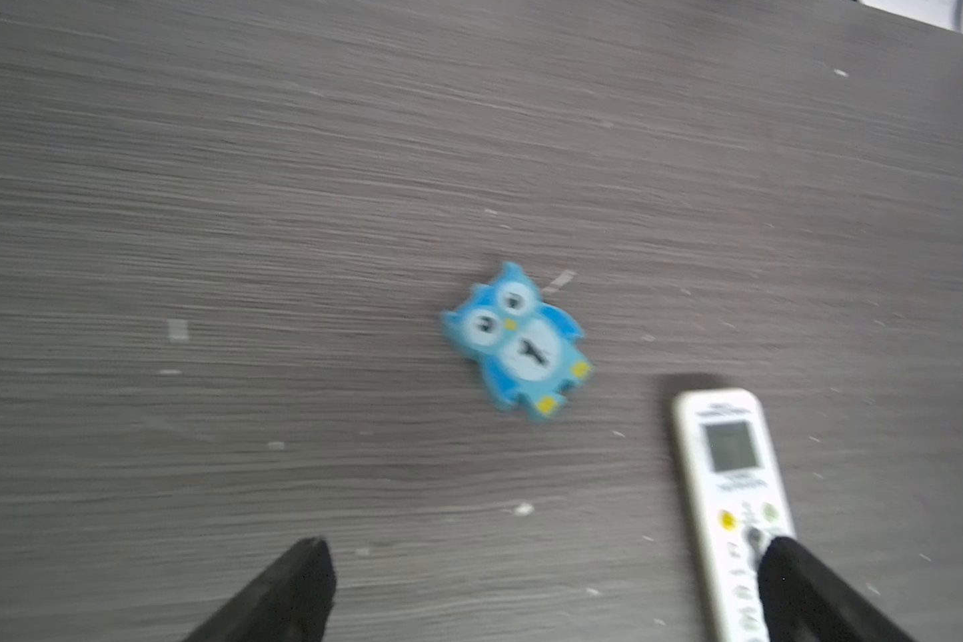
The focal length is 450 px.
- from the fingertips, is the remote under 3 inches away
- no
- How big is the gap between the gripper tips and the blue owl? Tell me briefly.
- The distance from the fingertips to the blue owl is 5.5 inches.
